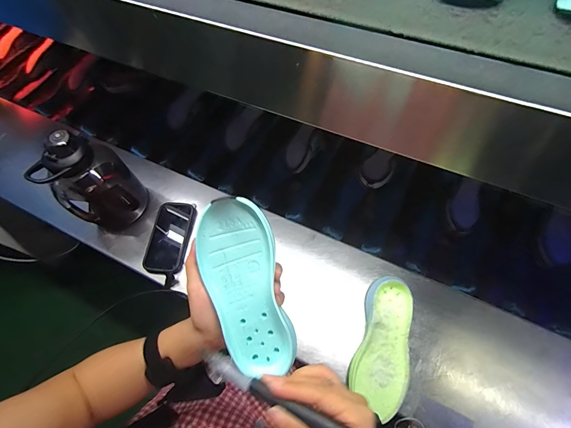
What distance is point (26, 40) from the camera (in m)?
1.070

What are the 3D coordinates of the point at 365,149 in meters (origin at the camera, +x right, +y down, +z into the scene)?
(0.192, -0.156, 0.733)

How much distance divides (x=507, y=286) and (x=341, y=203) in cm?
38.5

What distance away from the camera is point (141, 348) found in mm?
349

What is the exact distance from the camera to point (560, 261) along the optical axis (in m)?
0.601

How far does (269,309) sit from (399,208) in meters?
0.488

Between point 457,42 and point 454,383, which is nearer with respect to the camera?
point 457,42

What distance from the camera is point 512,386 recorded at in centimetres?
50.5

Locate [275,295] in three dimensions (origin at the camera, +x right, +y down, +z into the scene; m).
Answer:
(-0.010, 0.085, 0.317)

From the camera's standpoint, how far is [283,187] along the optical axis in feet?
2.531

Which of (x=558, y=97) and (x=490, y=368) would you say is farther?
(x=490, y=368)

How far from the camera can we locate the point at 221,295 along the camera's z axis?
1.038 ft

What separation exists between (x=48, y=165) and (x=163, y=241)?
0.799ft

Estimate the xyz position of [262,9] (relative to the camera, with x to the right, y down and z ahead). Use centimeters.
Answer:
(-2.2, -20.0, 29.7)

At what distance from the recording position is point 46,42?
1012 millimetres

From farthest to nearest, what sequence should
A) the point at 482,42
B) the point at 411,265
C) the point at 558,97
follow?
the point at 411,265 > the point at 482,42 > the point at 558,97

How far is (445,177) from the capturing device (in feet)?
2.199

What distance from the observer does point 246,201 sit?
0.299 metres

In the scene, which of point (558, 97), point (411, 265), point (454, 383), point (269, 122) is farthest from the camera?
point (269, 122)

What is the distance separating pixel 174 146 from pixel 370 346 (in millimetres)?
705

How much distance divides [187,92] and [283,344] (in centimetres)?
75.7

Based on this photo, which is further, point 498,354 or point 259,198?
point 259,198

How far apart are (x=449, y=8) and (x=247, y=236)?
294mm
